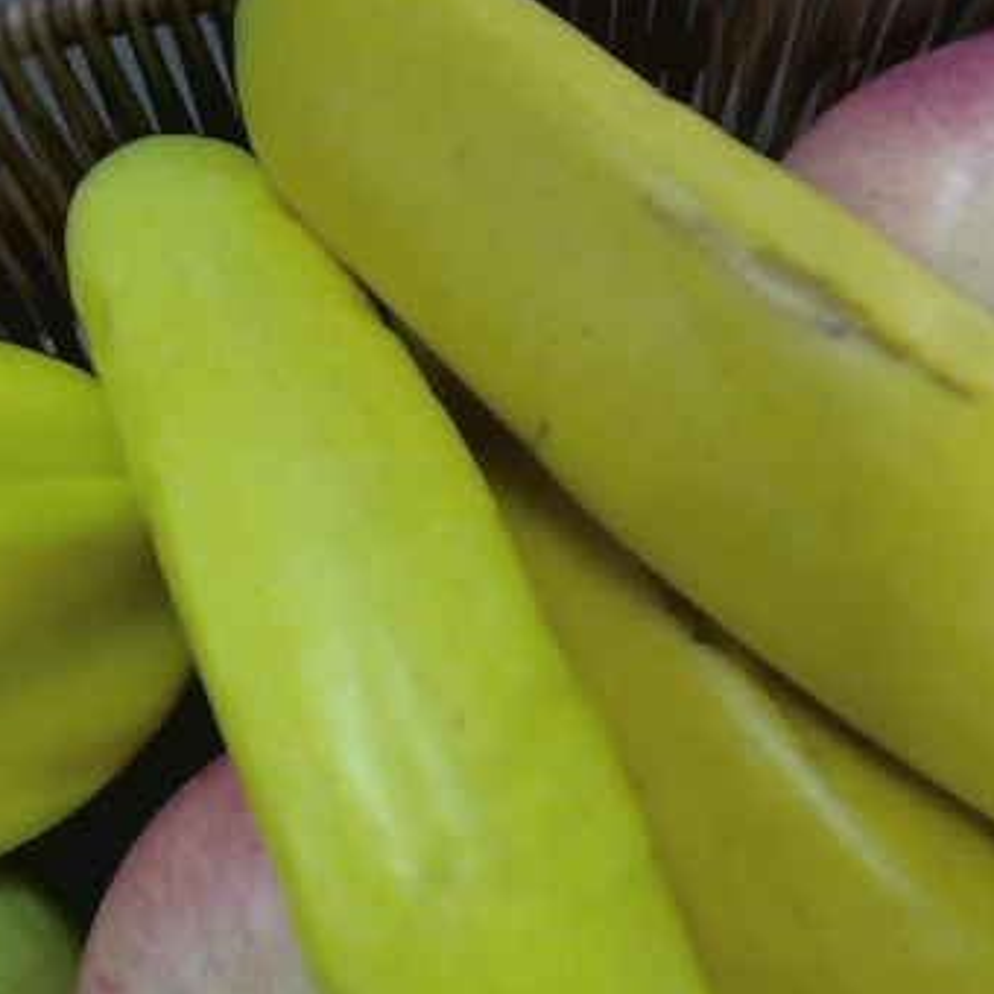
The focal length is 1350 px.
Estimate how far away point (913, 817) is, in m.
0.141
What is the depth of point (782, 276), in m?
0.128
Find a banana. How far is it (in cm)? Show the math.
Position in the image: (919, 521)
Edge pixels: (720, 622), (957, 292)
Size in the image = √((957 - 720)² + (622 - 292)²) = 406 px
True size ≈ 4.0 cm
Depth = focal length × true size / size in the image = 1350 × 4.0 / 406 = 13.3 cm
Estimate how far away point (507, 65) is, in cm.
14.2
